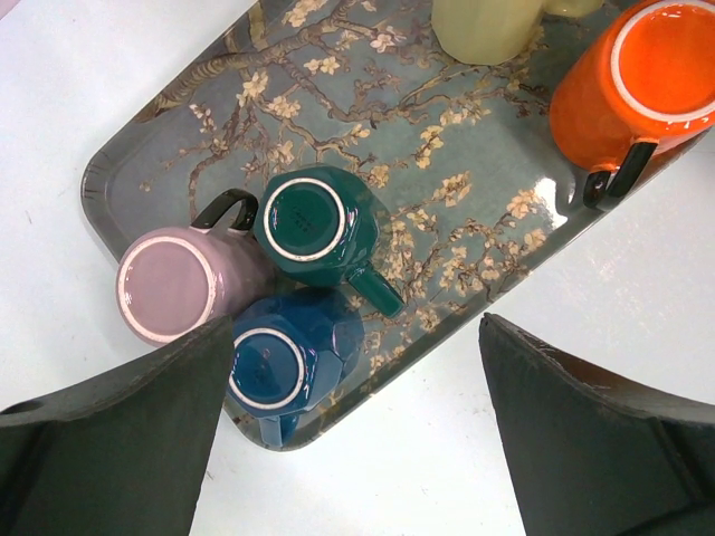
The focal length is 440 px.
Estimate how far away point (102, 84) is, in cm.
39.5
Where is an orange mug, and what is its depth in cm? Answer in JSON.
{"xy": [637, 95], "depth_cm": 24.7}
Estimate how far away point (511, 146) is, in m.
0.337
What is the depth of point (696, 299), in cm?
32.1
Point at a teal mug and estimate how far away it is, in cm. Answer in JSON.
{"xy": [321, 222], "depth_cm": 24.5}
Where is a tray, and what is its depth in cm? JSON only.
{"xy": [349, 84], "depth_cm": 35.6}
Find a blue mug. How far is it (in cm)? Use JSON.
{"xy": [298, 340], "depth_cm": 24.7}
